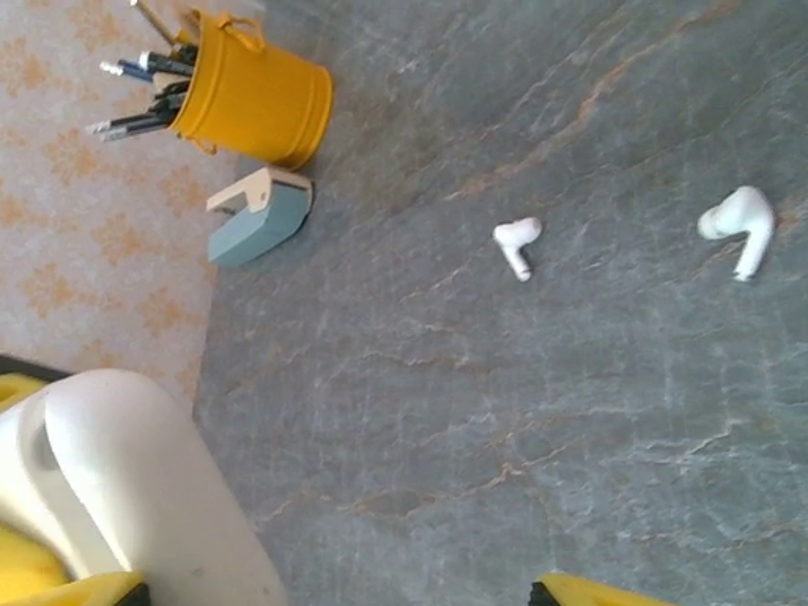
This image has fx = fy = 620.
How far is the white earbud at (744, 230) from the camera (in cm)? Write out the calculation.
Actual span ≈ 2.3 cm
Edges: (721, 201), (763, 252)
Span in pixels = √((763 - 721)² + (252 - 201)²) = 66 px
Depth = focal length × actual span / span in pixels = 620 × 2.3 / 66 = 21.6 cm
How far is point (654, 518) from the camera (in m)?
0.242
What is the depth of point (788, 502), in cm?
20.5
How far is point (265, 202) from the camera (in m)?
0.494
